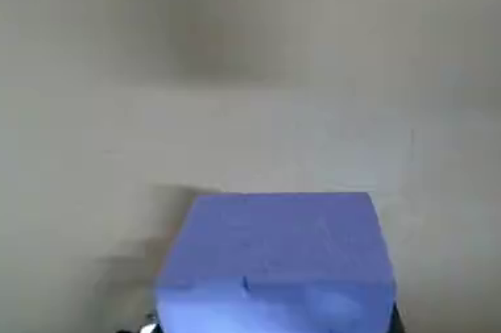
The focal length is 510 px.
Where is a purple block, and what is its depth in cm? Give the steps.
Position in the image: (277, 286)
Opposite edges: (160, 319), (389, 319)
Apparent span = 389 - 160 = 229 px
Physical span ~ 5.4 cm
Depth = focal length * physical span / apparent span = 510 * 5.4 / 229 = 12.0 cm
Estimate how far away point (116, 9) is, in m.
0.277
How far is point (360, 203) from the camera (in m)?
0.160
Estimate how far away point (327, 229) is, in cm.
14.5
